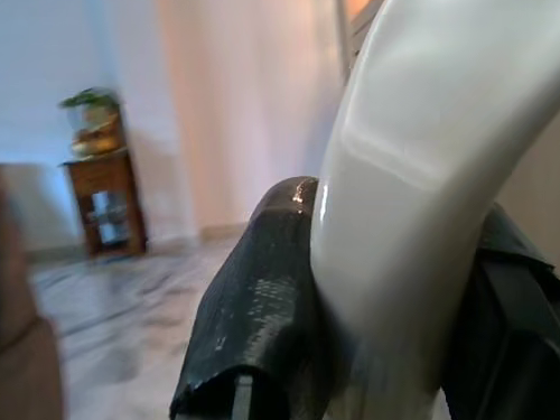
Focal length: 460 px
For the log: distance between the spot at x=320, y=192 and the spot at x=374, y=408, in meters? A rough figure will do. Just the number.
0.04
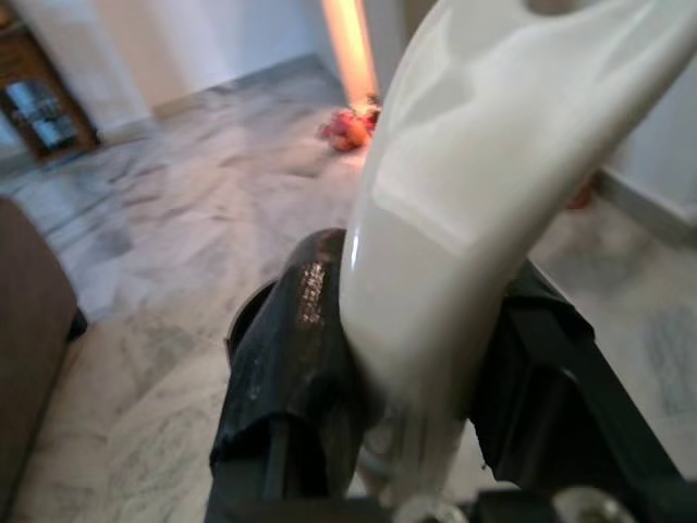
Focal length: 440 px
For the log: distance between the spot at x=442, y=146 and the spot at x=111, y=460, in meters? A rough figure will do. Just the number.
1.13
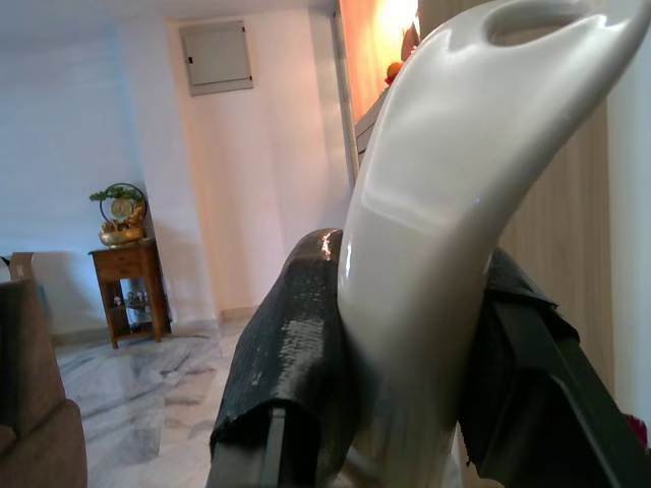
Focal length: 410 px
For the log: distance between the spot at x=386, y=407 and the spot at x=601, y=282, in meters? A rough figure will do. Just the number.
1.22
